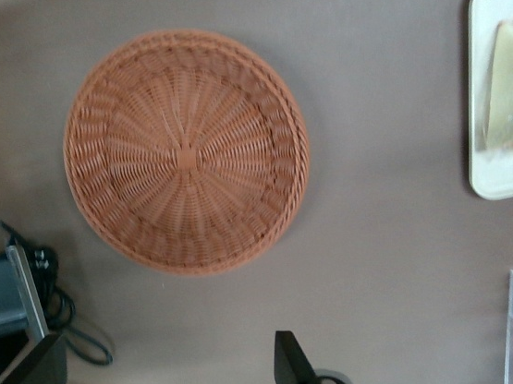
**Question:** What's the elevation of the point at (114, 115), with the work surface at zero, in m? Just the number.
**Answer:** 0.016

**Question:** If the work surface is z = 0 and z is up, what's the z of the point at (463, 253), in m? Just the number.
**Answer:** 0.000

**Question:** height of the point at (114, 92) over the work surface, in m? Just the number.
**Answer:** 0.030

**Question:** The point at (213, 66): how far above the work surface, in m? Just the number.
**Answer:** 0.028

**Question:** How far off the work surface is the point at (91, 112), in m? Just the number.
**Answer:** 0.041

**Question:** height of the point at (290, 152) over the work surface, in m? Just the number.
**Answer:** 0.041

